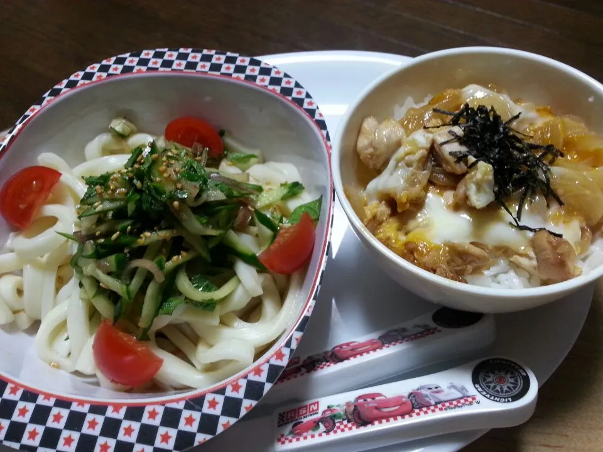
(1) Tell me how far into the scene the red tomato wedge at pixel (124,356) sits, measured from the camera. In cm, please. Roughly is fine. Use a full sentence.
Solution: The camera sees the red tomato wedge at pixel (124,356) at a depth of 25 centimeters.
